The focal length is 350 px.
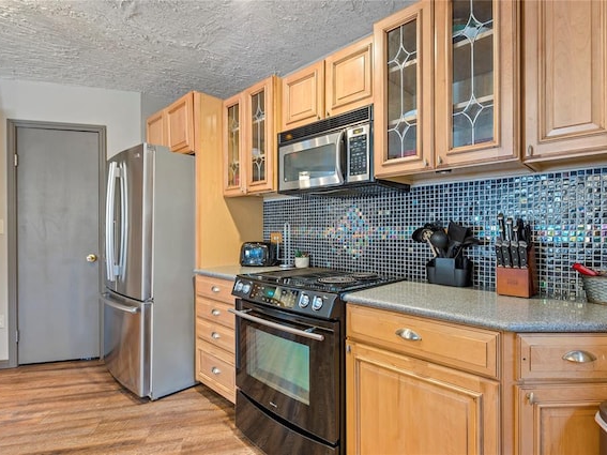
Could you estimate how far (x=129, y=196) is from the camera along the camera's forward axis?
2536mm

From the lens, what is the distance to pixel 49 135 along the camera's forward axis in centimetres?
319

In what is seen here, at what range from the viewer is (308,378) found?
5.44 ft

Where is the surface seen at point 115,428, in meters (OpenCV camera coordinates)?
(-1.12, 1.20, 2.11)

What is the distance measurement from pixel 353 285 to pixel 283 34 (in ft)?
5.67

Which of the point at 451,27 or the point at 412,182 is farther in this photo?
the point at 412,182

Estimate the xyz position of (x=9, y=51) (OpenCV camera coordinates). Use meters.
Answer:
(-2.14, -1.28, 2.59)

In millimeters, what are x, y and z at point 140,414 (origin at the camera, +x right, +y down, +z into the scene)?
(-1044, 1203, 2262)

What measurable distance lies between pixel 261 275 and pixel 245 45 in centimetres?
163

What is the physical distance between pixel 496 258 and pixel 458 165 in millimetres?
459

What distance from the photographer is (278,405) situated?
70.4 inches

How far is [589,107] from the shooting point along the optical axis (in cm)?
123

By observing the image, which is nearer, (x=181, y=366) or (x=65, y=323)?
(x=181, y=366)

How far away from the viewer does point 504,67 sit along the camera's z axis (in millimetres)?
1383

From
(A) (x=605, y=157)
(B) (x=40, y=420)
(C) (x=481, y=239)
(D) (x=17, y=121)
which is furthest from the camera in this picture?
(D) (x=17, y=121)

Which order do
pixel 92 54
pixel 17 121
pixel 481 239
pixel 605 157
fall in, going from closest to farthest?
pixel 605 157
pixel 481 239
pixel 92 54
pixel 17 121

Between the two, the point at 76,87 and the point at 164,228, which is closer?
the point at 164,228

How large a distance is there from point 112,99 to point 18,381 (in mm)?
2511

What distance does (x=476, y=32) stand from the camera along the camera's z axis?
1484mm

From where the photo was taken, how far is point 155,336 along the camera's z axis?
242cm

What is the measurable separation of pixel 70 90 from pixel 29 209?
1129 millimetres

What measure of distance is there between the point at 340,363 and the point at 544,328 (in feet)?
2.68

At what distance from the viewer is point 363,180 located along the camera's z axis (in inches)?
73.7
